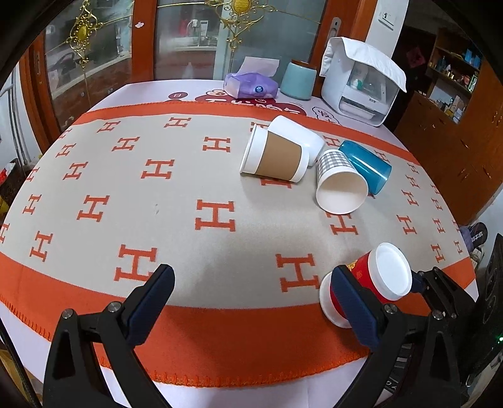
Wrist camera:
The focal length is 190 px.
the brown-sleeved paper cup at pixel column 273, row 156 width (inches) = 2.3
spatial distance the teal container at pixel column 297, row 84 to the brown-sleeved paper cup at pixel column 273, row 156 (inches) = 18.6
